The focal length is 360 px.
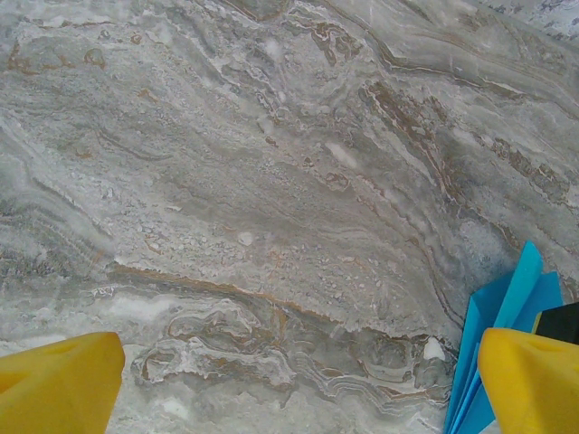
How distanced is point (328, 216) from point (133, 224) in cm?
14.4

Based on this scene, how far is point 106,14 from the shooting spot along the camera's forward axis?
10.37 inches

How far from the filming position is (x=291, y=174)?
11.19 inches

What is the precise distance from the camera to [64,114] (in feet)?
0.769

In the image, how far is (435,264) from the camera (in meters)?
0.313

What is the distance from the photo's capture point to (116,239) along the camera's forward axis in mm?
226

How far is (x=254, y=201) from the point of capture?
0.877ft

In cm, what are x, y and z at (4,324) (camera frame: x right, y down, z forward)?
(-16.0, 5.9, 19.5)

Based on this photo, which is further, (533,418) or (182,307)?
(182,307)

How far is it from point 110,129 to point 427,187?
0.270 meters

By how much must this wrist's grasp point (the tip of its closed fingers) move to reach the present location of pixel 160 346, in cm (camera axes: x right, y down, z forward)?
(-8.4, 4.5, 12.6)

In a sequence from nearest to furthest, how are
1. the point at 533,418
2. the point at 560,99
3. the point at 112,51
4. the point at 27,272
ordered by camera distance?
the point at 533,418, the point at 27,272, the point at 112,51, the point at 560,99

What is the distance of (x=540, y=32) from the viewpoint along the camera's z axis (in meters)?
0.485

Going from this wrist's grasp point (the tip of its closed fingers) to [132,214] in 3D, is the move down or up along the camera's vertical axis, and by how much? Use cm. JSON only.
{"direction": "up", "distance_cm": 3.7}

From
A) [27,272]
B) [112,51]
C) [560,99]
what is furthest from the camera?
[560,99]

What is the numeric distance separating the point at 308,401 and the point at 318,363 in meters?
0.026

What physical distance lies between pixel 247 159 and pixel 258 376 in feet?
0.511

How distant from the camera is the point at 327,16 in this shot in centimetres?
34.5

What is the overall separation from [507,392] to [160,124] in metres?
0.252

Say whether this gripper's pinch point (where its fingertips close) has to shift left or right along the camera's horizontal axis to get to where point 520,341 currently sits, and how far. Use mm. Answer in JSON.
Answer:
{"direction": "right", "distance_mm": 50}

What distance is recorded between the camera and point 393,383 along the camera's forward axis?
0.269m

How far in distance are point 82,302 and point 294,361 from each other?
0.462 feet

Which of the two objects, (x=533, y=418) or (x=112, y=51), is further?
(x=112, y=51)

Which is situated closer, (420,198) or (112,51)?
(112,51)

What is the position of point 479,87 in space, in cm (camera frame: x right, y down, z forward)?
(21.2, -14.9, 40.3)

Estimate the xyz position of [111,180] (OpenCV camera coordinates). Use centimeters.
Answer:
(-12.1, -2.5, 23.4)

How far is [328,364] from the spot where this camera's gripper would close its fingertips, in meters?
0.178
